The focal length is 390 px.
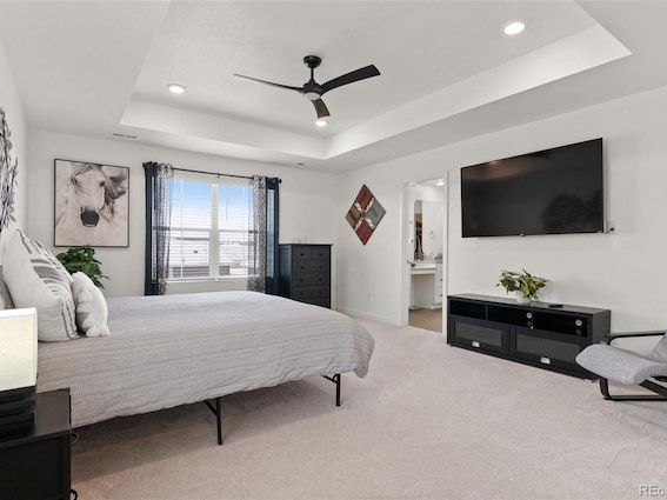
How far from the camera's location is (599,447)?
2.19m

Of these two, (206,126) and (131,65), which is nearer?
(131,65)

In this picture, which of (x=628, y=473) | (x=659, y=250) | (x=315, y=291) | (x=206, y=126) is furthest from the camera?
(x=315, y=291)

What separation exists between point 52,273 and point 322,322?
5.15 ft

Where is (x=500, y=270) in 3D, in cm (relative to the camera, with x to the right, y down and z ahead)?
(192, 23, 448)

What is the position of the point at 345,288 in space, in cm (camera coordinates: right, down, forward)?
(21, 68, 684)

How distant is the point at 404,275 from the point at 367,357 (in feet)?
9.91

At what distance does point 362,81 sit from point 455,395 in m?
2.92

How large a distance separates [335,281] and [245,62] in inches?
168

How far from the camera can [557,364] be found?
3525 mm

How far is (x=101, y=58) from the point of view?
2.78m

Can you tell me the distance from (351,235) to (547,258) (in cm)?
330

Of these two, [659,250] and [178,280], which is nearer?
[659,250]

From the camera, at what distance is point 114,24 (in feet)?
7.79

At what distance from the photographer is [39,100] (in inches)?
141

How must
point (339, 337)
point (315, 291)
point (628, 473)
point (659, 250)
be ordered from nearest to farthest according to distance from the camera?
point (628, 473), point (339, 337), point (659, 250), point (315, 291)

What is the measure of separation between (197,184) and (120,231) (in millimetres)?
1199

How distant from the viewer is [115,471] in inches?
78.0

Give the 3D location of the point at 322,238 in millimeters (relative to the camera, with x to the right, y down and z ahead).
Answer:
(-180, -202, 6800)

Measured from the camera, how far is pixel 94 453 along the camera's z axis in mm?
2149

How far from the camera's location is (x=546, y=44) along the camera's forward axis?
3073mm

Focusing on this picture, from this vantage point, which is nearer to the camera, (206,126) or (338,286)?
(206,126)

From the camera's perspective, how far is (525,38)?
9.80ft
